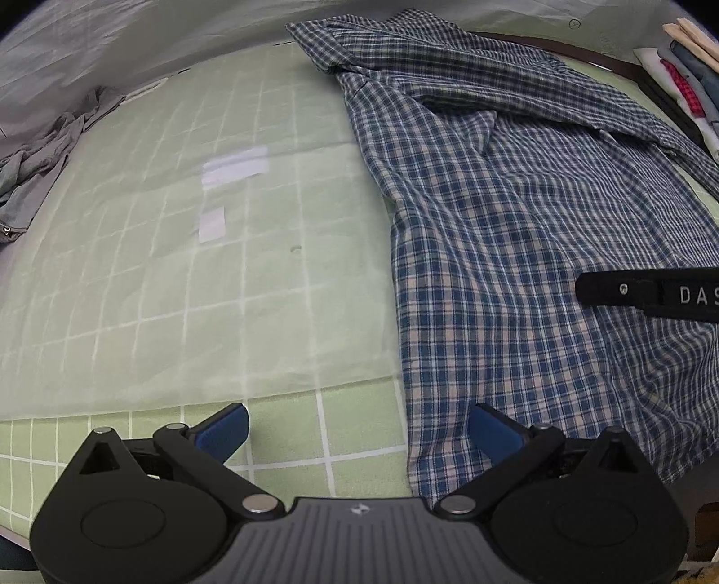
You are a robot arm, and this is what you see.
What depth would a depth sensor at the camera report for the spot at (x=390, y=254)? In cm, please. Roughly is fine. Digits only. 19
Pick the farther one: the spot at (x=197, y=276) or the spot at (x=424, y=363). spot at (x=197, y=276)
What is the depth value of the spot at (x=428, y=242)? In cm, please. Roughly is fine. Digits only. 17
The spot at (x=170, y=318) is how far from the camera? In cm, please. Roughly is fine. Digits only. 18
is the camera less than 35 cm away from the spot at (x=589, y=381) yes
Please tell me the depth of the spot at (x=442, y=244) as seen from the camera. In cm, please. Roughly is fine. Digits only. 17
